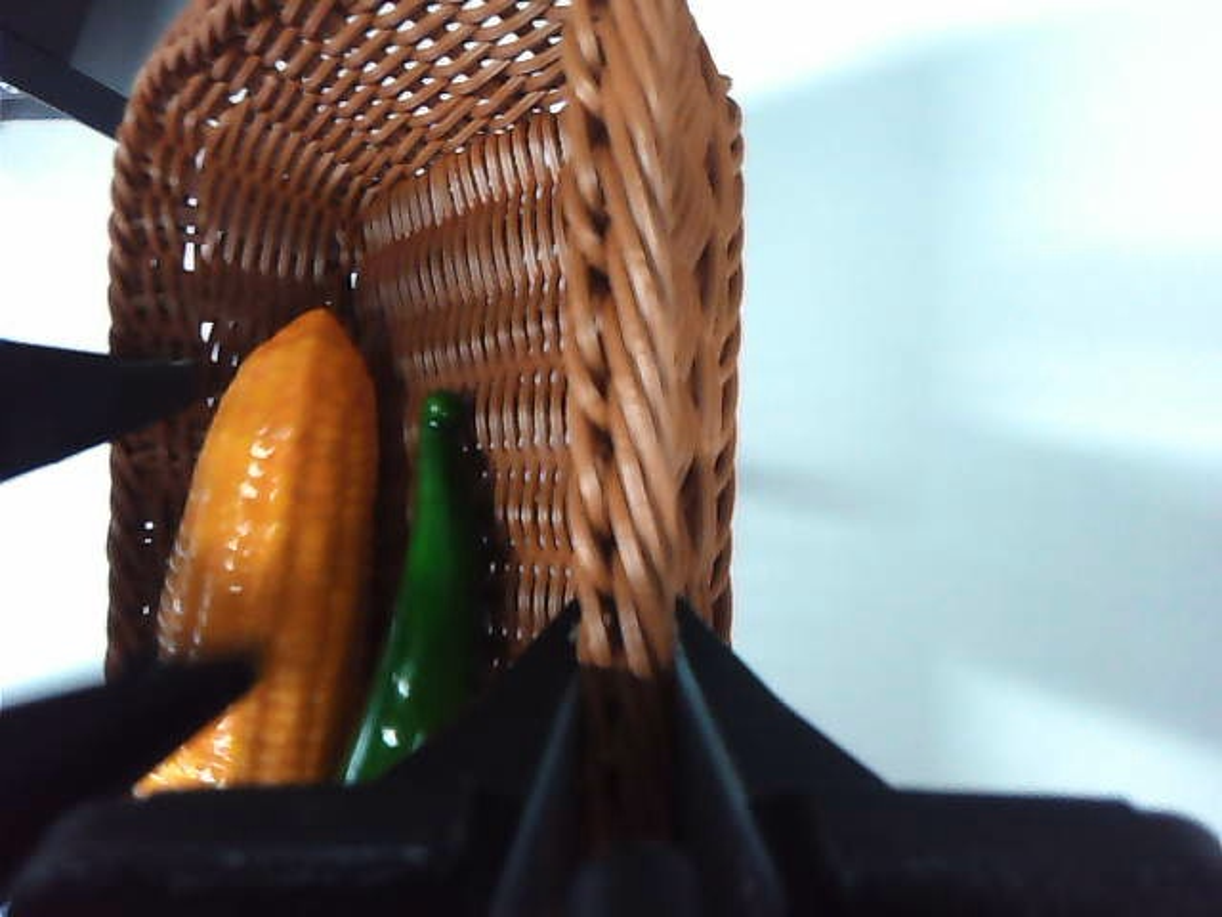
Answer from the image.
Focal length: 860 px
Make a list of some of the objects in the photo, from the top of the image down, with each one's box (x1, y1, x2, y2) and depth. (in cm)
1. orange corn cob: [136, 309, 376, 793], 19.4 cm
2. green chili pepper: [344, 392, 477, 783], 19.0 cm

